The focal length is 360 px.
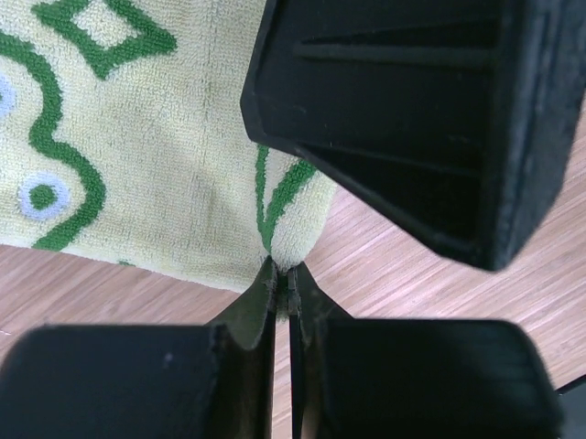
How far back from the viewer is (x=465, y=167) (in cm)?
5.4

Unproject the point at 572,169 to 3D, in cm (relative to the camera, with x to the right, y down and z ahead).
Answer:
(14.1, -2.6, 18.0)

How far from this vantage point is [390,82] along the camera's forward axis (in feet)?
0.192

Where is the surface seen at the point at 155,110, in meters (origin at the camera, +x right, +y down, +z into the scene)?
(-0.055, -0.044, 0.142)

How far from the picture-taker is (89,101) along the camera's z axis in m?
0.139

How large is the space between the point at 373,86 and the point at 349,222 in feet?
0.401

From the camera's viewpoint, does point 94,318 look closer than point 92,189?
No

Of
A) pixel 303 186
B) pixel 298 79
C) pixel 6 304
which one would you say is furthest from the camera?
pixel 6 304

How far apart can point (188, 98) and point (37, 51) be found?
5.5 cm

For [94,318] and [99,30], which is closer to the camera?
[99,30]

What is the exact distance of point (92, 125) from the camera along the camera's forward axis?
14.2cm

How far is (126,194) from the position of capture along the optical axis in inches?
5.96

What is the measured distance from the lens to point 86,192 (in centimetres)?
14.9

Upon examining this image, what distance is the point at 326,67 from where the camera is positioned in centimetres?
6.9

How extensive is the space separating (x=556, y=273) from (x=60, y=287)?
26.7 centimetres

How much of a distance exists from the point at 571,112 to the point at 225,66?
12.2 cm

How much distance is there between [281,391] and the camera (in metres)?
0.108
